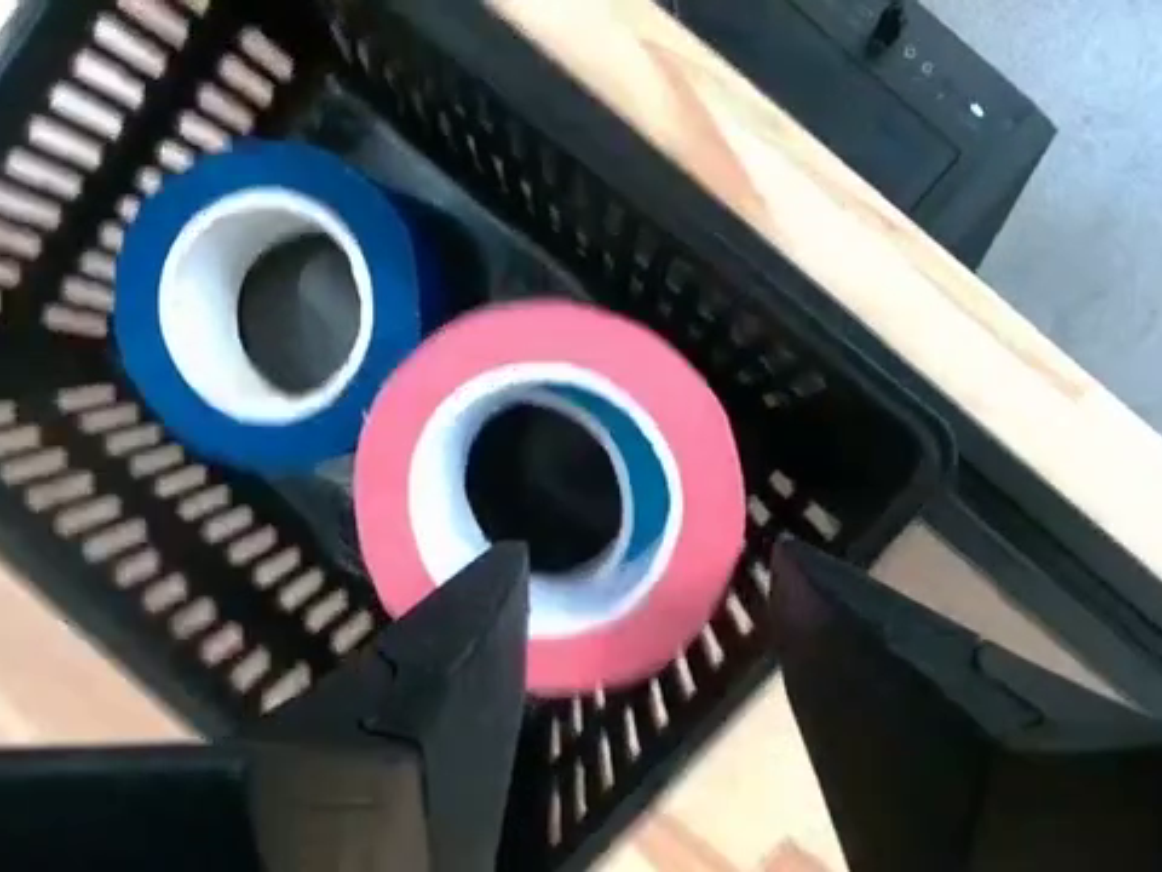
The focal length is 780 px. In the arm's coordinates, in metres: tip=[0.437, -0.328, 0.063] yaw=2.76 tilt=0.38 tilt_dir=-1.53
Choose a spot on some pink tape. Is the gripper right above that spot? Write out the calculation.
Pink tape: at (548, 497)
Where the gripper would land: (663, 560)
Gap right in the image ≈ -0.027 m
Gap up in the image ≈ 0.005 m
Image right, in the arm's axes = (cos(yaw), sin(yaw)) = (cos(2.76), sin(2.76)) = (-0.928, 0.372)
Image up, in the arm's axes = (-sin(yaw), cos(yaw)) = (-0.372, -0.928)
Move = gap right × image right + gap up × image up = -0.027 × (-0.928, 0.372) + 0.005 × (-0.372, -0.928) = (0.023, -0.015) m
Goal = tip + move = (0.437, -0.328) + (0.023, -0.015) = (0.460, -0.343) m
Length of the move = √(0.023² + (-0.015)²) = 0.027 m
Lined up (within 0.02 m)? 0.027 ≥ 0.02, so no
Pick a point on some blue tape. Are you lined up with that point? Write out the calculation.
Blue tape: at (269, 294)
Where the gripper would land: (663, 560)
Gap right in the image ≈ -0.091 m
Gap up in the image ≈ 0.049 m
Image right, in the arm's axes = (cos(yaw), sin(yaw)) = (cos(2.76), sin(2.76)) = (-0.928, 0.372)
Image up, in the arm's axes = (-sin(yaw), cos(yaw)) = (-0.372, -0.928)
Move = gap right × image right + gap up × image up = -0.091 × (-0.928, 0.372) + 0.049 × (-0.372, -0.928) = (0.066, -0.079) m
Goal = tip + move = (0.437, -0.328) + (0.066, -0.079) = (0.503, -0.407) m
Length of the move = √(0.066² + (-0.079)²) = 0.103 m
Lined up (within 0.02 m)? 0.103 ≥ 0.02, so no
